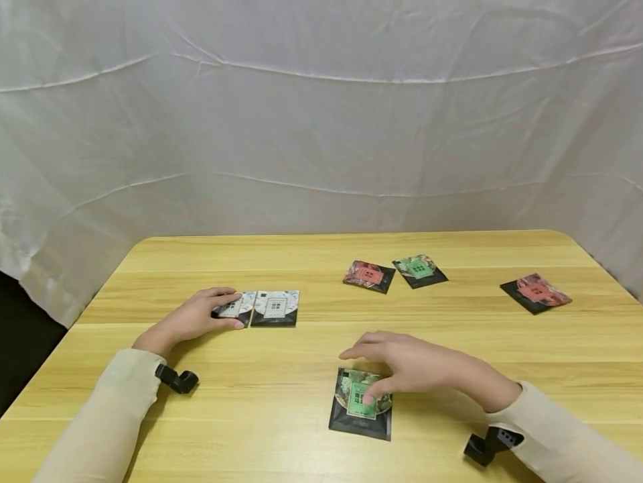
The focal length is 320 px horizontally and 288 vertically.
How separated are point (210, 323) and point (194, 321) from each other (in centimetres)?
3.9

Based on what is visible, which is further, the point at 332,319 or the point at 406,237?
the point at 406,237

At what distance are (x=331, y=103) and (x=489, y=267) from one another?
0.476 m

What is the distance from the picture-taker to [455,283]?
2.078ft

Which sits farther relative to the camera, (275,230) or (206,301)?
(275,230)

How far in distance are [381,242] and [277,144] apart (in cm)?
33.0

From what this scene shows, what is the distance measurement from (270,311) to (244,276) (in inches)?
4.85

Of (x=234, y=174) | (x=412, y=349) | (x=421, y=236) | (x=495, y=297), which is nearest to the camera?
(x=412, y=349)

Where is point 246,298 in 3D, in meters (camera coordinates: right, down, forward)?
(-0.144, 0.119, 0.611)

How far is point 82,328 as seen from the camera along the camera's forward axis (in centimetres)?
56.5

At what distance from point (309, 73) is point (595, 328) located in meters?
0.666

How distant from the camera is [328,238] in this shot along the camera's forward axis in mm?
754

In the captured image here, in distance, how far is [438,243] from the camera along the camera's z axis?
72.5 centimetres

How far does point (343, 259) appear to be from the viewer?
0.698 metres

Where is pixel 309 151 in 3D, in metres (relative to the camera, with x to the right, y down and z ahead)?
(-0.023, -0.197, 0.637)

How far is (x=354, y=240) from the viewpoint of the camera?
74.6 centimetres

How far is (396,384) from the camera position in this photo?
39.0 centimetres

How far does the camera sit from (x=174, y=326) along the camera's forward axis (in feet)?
1.550

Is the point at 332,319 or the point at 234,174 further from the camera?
the point at 234,174

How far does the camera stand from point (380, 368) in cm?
48.3

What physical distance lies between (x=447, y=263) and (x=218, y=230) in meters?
0.530

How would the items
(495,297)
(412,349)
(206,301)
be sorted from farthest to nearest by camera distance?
(495,297) → (206,301) → (412,349)

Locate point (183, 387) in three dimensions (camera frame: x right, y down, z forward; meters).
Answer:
(-0.193, 0.224, 0.444)
